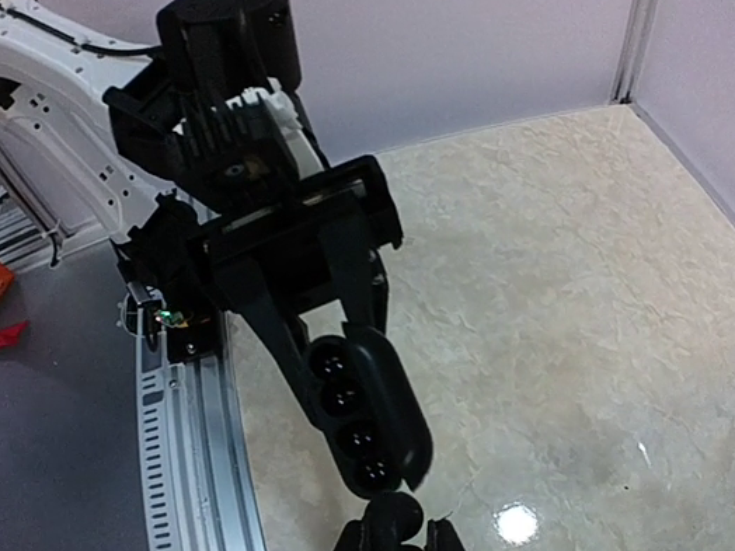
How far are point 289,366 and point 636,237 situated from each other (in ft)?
1.765

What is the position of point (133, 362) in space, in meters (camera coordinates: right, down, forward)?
(-0.292, 0.105, 0.542)

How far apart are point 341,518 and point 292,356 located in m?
0.298

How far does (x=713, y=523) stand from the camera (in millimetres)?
343

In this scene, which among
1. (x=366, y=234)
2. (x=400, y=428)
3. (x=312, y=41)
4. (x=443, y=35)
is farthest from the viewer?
(x=443, y=35)

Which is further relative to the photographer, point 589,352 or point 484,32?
point 484,32

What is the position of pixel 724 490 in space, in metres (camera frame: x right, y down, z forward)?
(0.364, 0.218, 0.359)

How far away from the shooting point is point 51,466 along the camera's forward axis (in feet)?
1.540

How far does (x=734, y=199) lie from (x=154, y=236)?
0.777 meters

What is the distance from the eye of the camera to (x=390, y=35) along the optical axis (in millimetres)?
605

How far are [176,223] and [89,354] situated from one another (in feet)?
0.803

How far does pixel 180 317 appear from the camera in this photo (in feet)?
1.605

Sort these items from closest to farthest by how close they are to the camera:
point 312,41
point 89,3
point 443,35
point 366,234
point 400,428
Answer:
point 400,428
point 366,234
point 89,3
point 312,41
point 443,35

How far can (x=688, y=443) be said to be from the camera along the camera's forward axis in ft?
1.301

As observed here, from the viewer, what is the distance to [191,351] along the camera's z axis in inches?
20.71

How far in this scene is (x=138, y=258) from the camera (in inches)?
18.11

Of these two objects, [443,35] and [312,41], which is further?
[443,35]

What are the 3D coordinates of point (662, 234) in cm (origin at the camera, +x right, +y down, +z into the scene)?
(39.2, -5.8, 55.4)

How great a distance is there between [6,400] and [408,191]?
0.648m

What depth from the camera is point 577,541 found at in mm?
365

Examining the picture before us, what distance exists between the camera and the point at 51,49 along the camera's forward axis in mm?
270

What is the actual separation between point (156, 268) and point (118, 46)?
9.63 inches
